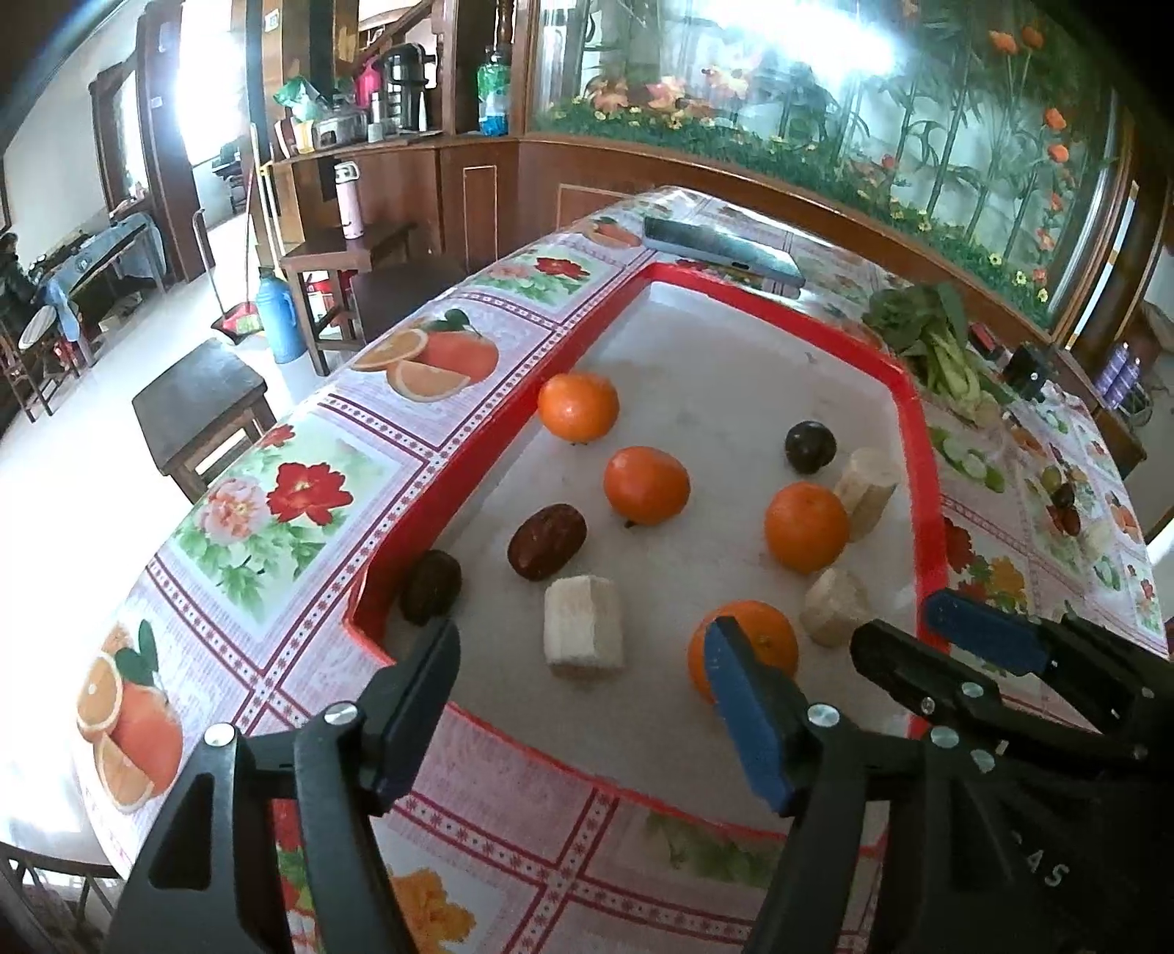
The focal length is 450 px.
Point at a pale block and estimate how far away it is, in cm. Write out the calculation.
Pixel: (585, 626)
Opposite edges: (584, 574), (584, 672)
Span in pixels = 672 - 574 = 98 px
Actual span ≈ 3.0 cm
Depth = focal length · actual span / span in pixels = 450 · 3.0 / 98 = 13.8 cm
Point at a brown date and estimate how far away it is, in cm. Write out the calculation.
Pixel: (547, 541)
Opposite edges: (516, 572), (577, 510)
Span in pixels = √((577 - 516)² + (572 - 510)²) = 87 px
Actual span ≈ 3.2 cm
Depth = focal length · actual span / span in pixels = 450 · 3.2 / 87 = 16.6 cm
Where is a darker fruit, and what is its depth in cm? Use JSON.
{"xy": [431, 588], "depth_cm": 14.4}
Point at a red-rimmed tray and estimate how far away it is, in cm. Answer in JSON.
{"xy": [927, 470], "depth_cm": 19.0}
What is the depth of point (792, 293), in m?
0.356
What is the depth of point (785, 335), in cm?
27.6
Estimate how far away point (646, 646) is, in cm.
15.2
